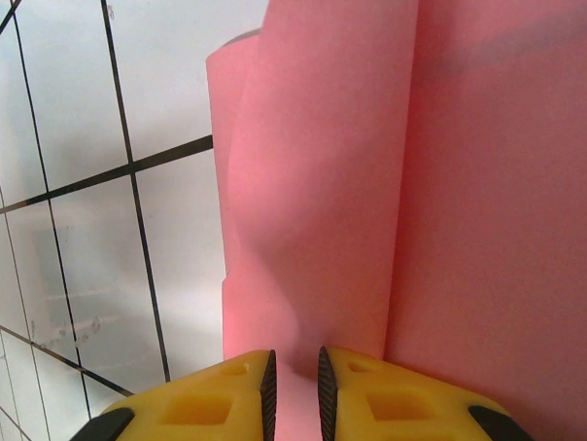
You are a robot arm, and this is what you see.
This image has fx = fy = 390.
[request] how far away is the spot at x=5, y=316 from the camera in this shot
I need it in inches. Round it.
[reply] About 13 in from the camera.
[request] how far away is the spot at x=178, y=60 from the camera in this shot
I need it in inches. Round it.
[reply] About 5 in from the camera.
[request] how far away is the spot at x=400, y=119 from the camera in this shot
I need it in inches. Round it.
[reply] About 3 in from the camera.
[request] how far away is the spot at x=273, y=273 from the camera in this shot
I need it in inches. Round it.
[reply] About 4 in from the camera.
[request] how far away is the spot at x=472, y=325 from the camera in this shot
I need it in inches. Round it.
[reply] About 3 in from the camera.
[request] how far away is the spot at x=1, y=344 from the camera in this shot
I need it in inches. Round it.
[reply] About 14 in from the camera.
